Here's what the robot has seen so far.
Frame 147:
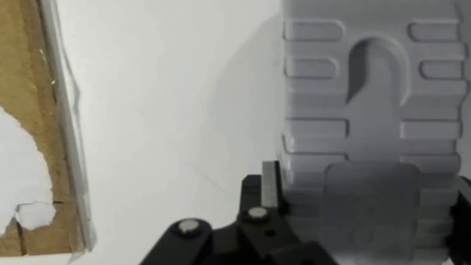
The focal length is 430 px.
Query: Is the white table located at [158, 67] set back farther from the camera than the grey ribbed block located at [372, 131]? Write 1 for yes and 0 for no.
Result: 1
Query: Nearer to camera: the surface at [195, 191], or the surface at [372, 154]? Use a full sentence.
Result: Of the surface at [195, 191] and the surface at [372, 154], the one in front from the camera's view is the surface at [372, 154].
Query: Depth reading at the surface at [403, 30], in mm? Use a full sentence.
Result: The surface at [403, 30] lies at roughly 128 millimetres from the camera.
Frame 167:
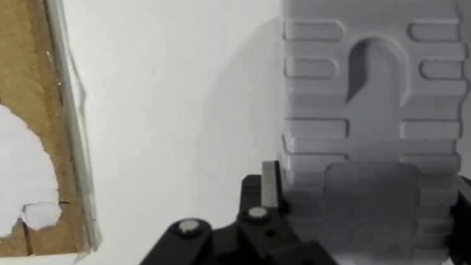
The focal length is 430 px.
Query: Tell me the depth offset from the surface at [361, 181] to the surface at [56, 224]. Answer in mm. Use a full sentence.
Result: The surface at [56, 224] is farther from the camera than the surface at [361, 181] by 68 millimetres.
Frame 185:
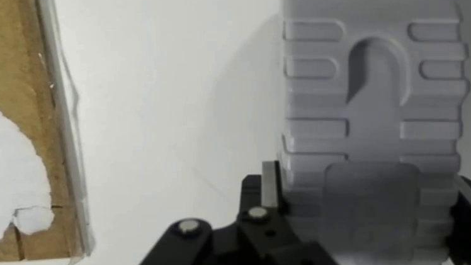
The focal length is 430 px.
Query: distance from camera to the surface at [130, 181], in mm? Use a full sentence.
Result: The camera is separated from the surface at [130, 181] by 194 millimetres.
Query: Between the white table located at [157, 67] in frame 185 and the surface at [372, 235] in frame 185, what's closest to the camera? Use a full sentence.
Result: Of the surface at [372, 235] in frame 185 and the white table located at [157, 67] in frame 185, the one nearer the lens is the surface at [372, 235] in frame 185.
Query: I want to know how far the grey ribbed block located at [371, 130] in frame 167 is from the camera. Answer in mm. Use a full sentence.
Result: From where the picture was taken, the grey ribbed block located at [371, 130] in frame 167 is about 133 millimetres away.
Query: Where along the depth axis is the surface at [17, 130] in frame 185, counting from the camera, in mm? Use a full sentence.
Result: The surface at [17, 130] in frame 185 sits 189 millimetres from the camera.
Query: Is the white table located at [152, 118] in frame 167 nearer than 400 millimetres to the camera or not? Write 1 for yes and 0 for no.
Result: 1
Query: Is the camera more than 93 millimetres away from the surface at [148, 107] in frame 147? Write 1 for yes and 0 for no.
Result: 1
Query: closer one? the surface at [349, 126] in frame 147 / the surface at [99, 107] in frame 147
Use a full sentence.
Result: Of the surface at [349, 126] in frame 147 and the surface at [99, 107] in frame 147, the lower depth value goes to the surface at [349, 126] in frame 147.
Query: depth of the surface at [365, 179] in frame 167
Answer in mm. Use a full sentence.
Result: Relative to the camera, the surface at [365, 179] in frame 167 sits at a depth of 135 millimetres.
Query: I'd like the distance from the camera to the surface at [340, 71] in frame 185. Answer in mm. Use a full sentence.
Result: In camera coordinates, the surface at [340, 71] in frame 185 has a depth of 129 millimetres.
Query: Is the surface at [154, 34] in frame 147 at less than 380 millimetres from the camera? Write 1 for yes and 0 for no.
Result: 1
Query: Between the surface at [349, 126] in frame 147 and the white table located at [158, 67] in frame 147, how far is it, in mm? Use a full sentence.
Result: As the crow flies, the white table located at [158, 67] in frame 147 to the surface at [349, 126] in frame 147 is 86 millimetres.
